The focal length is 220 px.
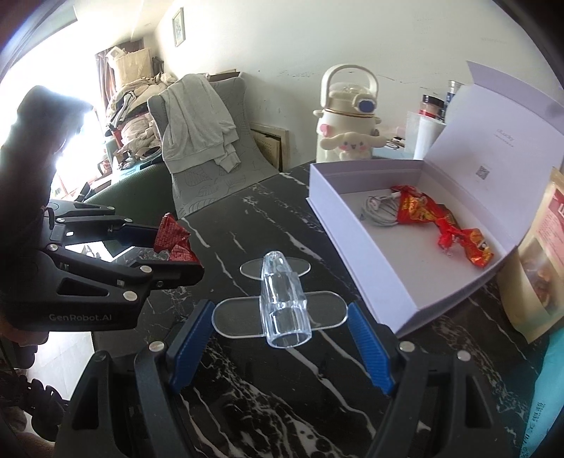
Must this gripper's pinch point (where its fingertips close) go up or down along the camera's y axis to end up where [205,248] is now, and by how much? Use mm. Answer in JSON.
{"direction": "up", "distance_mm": 30}

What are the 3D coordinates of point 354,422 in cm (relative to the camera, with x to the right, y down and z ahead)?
(5.6, 13.5, 11.5)

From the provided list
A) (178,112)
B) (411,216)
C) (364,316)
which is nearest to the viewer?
(364,316)

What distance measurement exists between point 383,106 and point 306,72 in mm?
337

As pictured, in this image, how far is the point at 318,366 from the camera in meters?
0.153

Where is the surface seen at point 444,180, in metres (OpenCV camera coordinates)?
(0.266, -0.104, 0.268)

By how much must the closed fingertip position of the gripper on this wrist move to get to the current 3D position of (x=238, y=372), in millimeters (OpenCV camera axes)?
(-35, 68, 22)

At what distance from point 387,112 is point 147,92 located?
2260mm

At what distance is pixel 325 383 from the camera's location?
0.142 m

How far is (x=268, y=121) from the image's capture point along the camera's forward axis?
926 millimetres

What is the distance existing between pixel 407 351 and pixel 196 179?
2.900 ft

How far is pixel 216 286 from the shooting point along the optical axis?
0.212 metres

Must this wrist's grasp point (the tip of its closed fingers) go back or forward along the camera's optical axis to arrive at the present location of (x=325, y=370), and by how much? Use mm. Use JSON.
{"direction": "forward", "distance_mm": 20}

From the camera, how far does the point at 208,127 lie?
0.759m

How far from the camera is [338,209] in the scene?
0.219 m

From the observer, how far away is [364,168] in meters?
0.291

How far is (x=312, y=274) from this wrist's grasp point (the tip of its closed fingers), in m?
0.095

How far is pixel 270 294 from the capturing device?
109 millimetres

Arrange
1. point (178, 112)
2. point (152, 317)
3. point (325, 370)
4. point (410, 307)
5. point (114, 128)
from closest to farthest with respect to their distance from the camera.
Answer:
point (410, 307), point (325, 370), point (152, 317), point (178, 112), point (114, 128)

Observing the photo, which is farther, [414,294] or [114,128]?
[114,128]

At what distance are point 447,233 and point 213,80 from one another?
43.49 inches

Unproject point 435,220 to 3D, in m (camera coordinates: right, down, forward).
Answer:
(0.217, -0.033, 0.247)

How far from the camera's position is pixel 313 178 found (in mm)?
272

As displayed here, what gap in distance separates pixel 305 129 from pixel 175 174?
1.807 feet

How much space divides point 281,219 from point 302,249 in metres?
0.060

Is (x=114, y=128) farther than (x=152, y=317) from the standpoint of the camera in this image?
Yes
